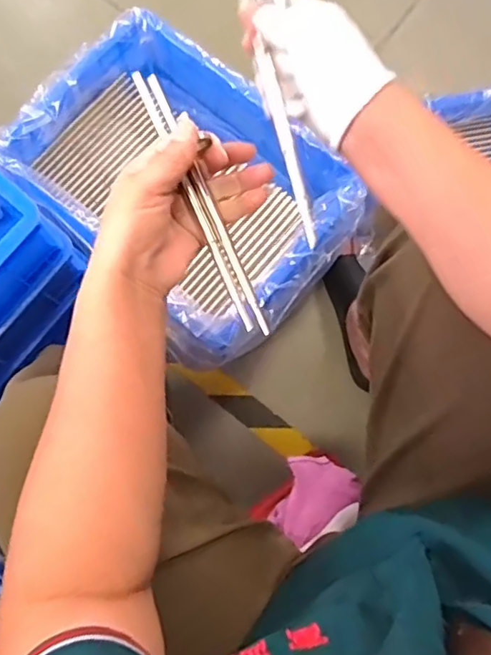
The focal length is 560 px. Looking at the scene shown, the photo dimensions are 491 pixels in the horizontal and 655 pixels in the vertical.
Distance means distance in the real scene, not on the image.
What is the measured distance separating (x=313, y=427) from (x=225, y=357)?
0.263 m

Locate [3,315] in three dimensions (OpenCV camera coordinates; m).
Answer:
(-0.254, -0.015, 0.570)

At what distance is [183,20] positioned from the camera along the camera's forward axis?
1095 mm

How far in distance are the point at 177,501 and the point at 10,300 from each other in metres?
0.284

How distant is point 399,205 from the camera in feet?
1.283

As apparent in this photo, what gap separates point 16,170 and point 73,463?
490 mm

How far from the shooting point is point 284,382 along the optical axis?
892 millimetres

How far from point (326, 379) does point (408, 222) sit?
1.742 feet

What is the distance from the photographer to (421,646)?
224 millimetres

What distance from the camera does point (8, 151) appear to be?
0.695 m

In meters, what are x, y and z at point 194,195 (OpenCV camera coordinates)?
(-0.039, -0.100, 0.403)

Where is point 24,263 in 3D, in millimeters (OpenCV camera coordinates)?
(-231, -69, 562)

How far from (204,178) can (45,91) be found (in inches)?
17.37

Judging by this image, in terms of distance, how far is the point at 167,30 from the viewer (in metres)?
0.736

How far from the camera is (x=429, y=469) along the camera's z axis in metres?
0.501

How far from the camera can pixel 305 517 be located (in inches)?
24.54

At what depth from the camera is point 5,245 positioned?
487 millimetres
